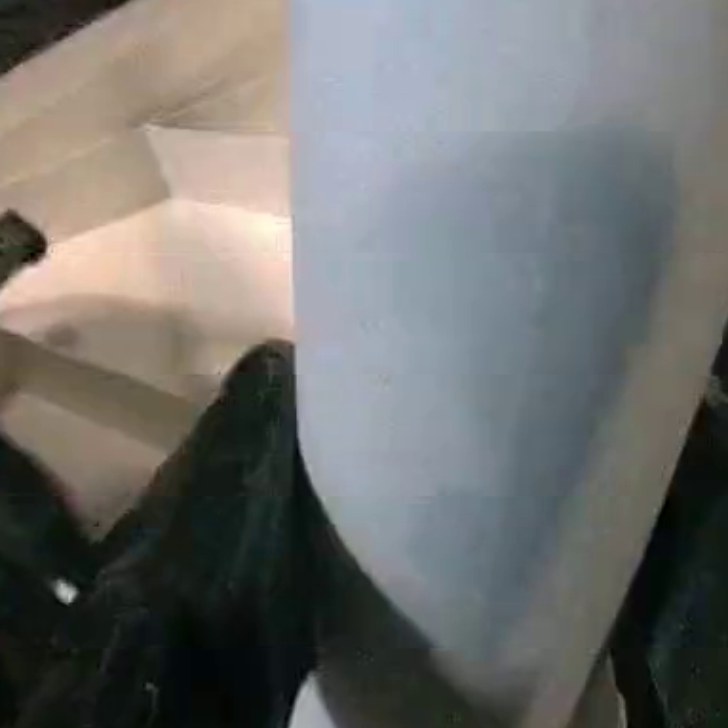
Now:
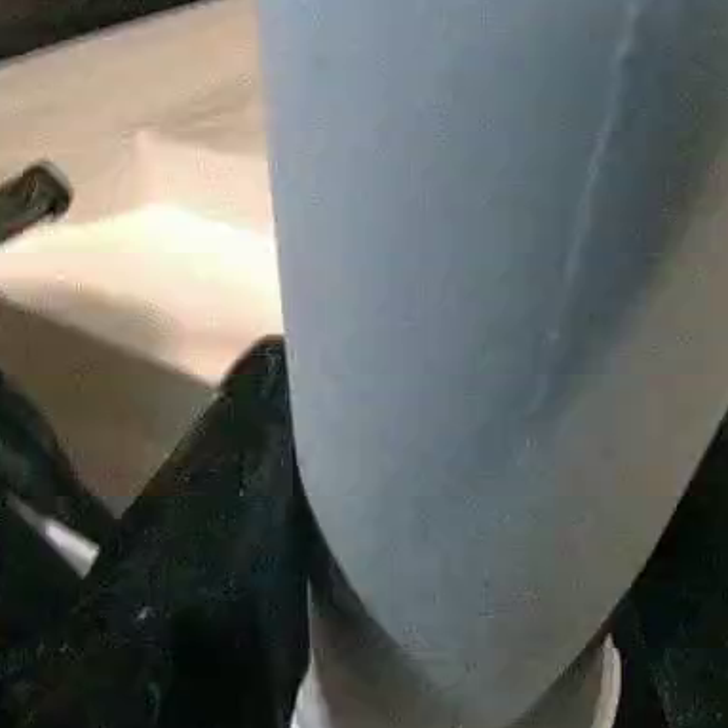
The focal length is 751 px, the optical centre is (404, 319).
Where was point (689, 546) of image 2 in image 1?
on the gripper
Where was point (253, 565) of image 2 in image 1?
on the gripper
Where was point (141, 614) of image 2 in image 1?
on the gripper
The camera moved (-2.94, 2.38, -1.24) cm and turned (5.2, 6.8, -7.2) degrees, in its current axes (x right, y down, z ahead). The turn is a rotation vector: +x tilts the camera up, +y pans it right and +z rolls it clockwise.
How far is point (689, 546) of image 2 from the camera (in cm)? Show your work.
Match in image 1: it moves with the camera, so can't triangulate
Estimated depth ≈ 7.1 cm
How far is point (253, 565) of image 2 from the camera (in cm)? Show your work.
Match in image 1: it moves with the camera, so can't triangulate
Estimated depth ≈ 6.1 cm
